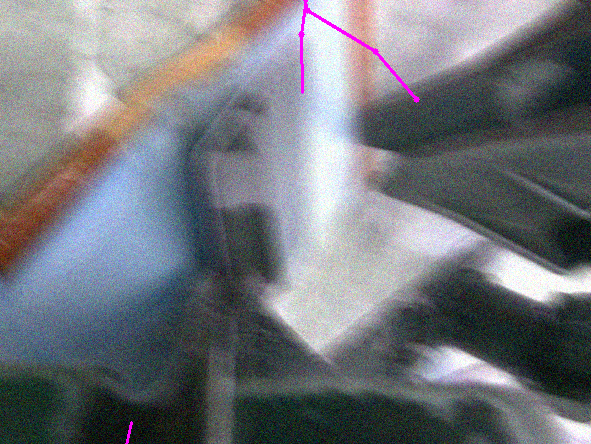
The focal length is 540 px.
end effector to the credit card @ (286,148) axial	37 millimetres
